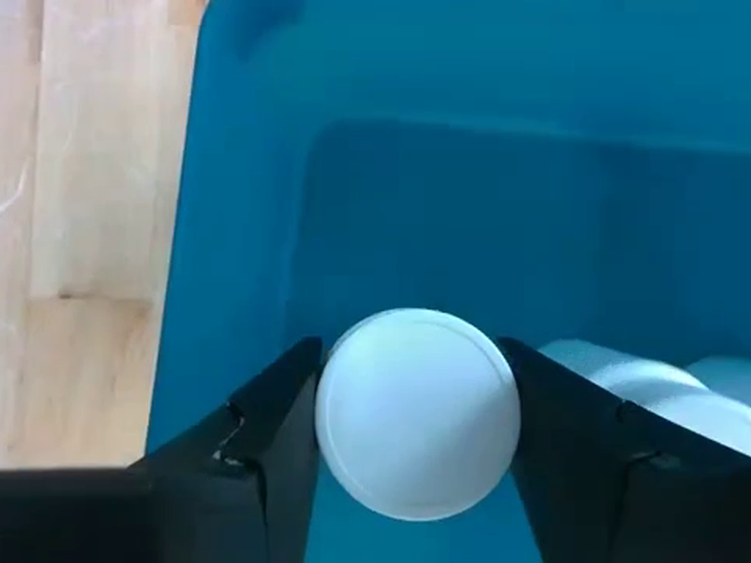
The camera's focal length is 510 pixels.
Relative to my fingers, the cap at (337, 416) is on my left.
Looking through the camera, the white pill bottle at (418, 412) is about 8.8 centimetres away.
